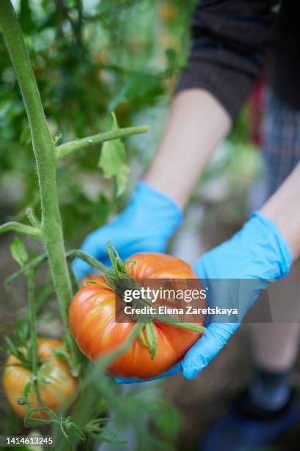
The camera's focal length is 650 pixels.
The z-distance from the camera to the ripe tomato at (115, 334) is 50 centimeters.
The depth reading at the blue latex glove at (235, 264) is 60 centimeters.
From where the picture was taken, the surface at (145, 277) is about 52 centimeters away.
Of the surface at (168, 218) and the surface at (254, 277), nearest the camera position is the surface at (254, 277).
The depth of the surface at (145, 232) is 72 centimeters.
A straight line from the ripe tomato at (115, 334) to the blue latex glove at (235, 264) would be 15 centimeters long.
